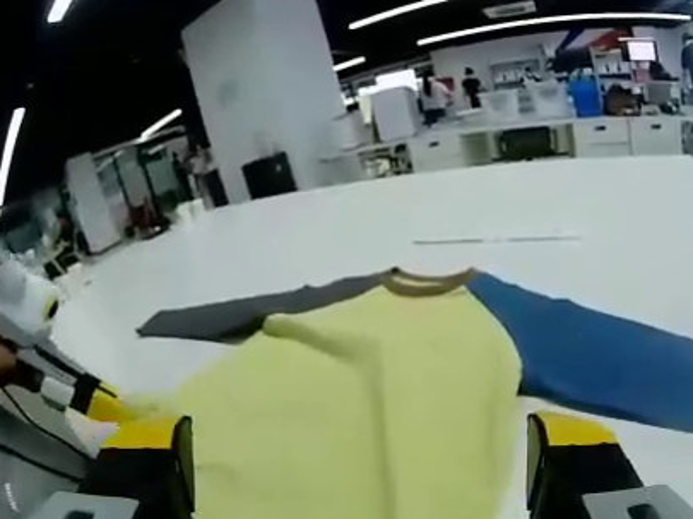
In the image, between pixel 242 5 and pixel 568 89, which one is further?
pixel 242 5

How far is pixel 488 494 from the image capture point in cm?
18.7

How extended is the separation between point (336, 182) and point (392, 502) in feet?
11.085

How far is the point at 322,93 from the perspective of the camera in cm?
333.8

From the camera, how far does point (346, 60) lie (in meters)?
5.968

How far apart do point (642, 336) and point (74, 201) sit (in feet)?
28.174

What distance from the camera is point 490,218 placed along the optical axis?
644 millimetres

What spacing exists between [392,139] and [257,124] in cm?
127.2

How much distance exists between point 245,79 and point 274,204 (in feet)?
7.206

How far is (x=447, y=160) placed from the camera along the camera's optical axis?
7.862ft

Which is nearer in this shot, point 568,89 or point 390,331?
point 390,331

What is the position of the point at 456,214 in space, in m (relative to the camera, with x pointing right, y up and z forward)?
(0.223, 0.091, 0.714)

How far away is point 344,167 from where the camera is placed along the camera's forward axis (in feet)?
11.572

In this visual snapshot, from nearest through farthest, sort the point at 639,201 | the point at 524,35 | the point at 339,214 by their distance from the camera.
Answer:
the point at 639,201, the point at 339,214, the point at 524,35

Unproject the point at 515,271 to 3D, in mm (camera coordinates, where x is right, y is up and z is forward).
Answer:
(225, -16, 446)

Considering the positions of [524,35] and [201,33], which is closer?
[201,33]

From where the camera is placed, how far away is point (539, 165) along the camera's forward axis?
920 mm

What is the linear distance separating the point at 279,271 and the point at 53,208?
7.890 m

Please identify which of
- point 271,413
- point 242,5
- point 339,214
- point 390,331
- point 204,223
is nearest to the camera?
point 271,413

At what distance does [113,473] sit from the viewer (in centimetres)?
6.9

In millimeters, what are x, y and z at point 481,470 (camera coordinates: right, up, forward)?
(92, -145, 206)

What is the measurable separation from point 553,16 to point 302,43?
5161 mm

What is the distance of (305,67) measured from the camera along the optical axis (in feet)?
10.247
